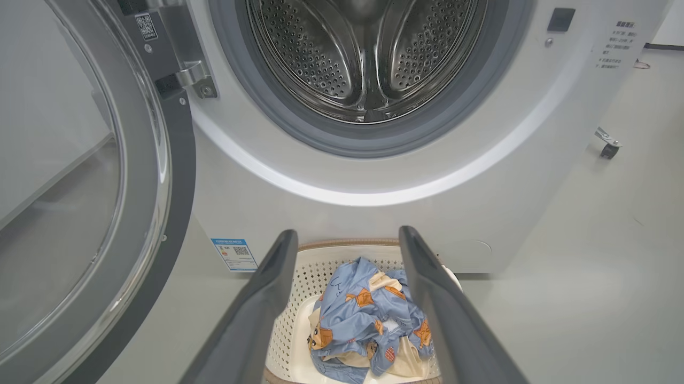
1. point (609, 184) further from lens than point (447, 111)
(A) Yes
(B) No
A
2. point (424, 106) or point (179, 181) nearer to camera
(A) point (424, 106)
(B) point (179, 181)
B
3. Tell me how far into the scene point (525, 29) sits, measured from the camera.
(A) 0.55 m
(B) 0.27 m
B
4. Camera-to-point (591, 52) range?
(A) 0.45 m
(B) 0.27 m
B
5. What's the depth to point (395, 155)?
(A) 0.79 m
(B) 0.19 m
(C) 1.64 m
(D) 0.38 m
D
